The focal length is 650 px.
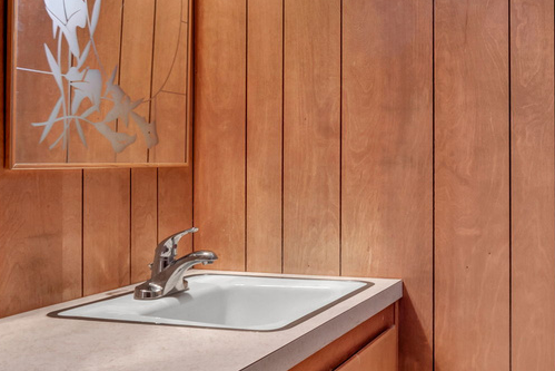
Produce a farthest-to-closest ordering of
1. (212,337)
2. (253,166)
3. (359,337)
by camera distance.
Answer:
(253,166)
(359,337)
(212,337)

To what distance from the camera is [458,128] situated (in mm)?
1597

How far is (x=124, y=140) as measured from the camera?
1.62 m

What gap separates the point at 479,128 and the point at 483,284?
0.39 metres

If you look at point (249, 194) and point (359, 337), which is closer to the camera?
point (359, 337)

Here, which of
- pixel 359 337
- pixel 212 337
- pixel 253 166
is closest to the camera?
pixel 212 337

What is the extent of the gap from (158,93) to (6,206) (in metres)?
0.51

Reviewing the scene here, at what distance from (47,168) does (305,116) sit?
2.15 feet

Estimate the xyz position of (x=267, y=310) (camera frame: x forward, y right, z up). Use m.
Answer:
(1.65, -0.02, -0.31)

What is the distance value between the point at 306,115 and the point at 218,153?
282mm

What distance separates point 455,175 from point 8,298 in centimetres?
102

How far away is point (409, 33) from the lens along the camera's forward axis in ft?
5.38

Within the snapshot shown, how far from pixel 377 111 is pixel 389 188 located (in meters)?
0.20

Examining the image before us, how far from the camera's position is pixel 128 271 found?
1.70 metres

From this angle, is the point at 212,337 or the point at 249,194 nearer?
the point at 212,337

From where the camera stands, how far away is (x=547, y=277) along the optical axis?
152cm

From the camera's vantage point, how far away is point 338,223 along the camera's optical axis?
1733 millimetres

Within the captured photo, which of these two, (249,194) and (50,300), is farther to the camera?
(249,194)

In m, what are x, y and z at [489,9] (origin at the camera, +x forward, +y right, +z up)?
(1.55, 0.53, 0.44)

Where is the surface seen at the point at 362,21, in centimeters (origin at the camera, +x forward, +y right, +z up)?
(169, 22, 43)

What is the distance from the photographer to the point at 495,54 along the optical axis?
1551mm

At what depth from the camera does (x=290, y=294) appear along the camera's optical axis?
165 cm

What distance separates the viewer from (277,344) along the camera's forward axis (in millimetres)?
1056
